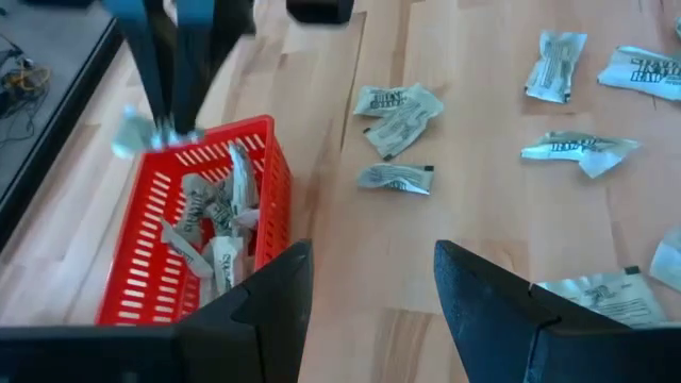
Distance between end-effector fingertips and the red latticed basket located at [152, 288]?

My estimate: 20.3cm.

